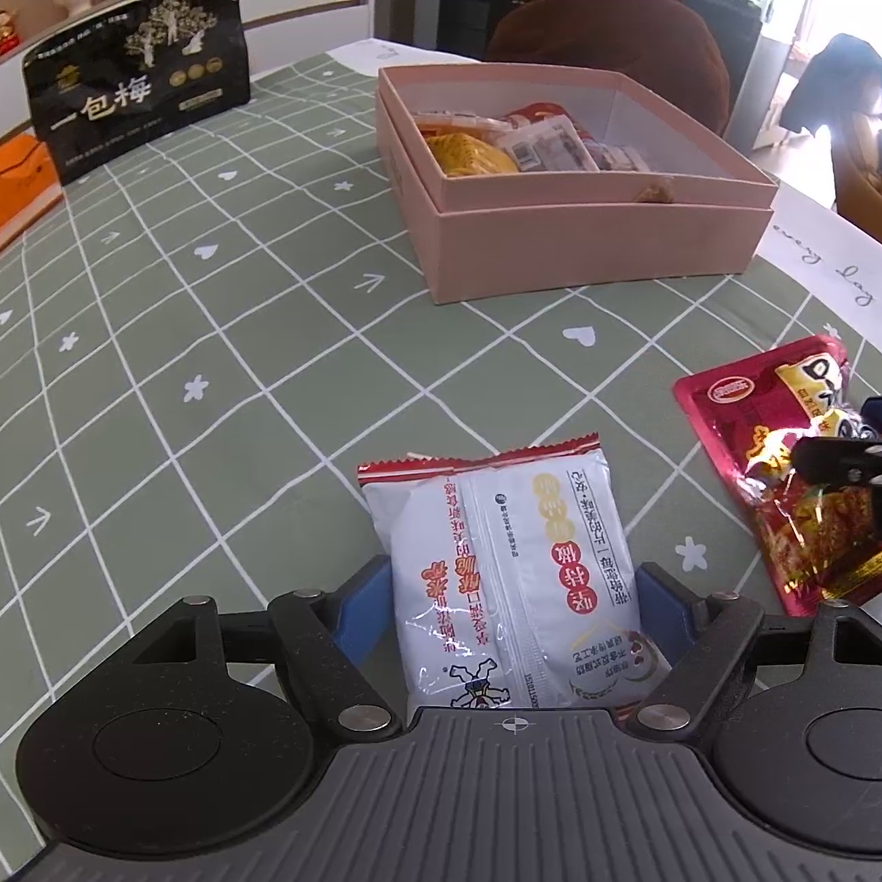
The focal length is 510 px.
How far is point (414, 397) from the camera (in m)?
0.20
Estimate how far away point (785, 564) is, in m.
0.17
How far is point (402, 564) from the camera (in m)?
0.14
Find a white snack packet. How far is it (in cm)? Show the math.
Pixel: (512, 577)
Edge pixels: (394, 607), (629, 555)
Span in the image = √((629 - 394)² + (607 - 555)²) = 241 px
Physical span ≈ 6.9 cm
Distance = focal length × physical span / span in the image = 510 × 6.9 / 241 = 14.6 cm
